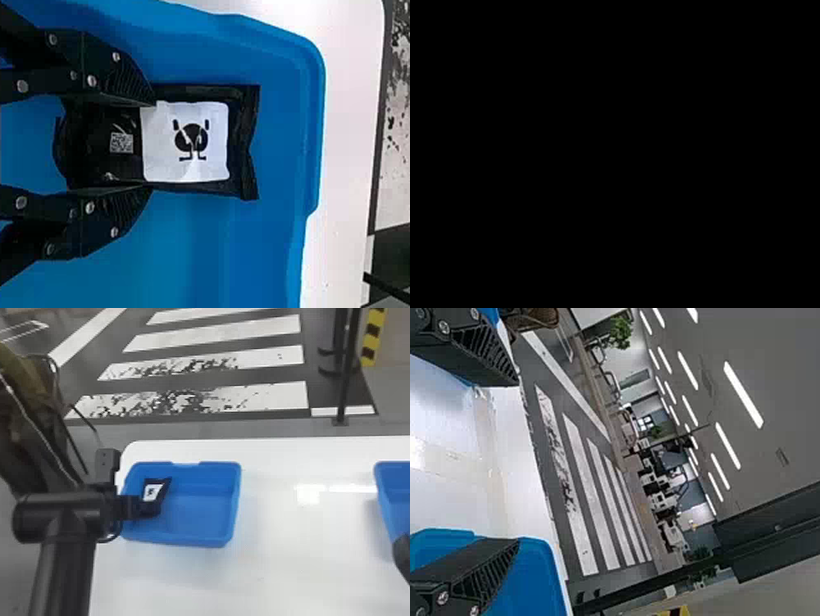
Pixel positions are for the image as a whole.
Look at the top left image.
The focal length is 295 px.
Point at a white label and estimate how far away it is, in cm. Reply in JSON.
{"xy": [216, 110], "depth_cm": 21.3}
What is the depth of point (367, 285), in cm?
169.5
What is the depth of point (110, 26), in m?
0.14
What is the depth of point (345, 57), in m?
0.32
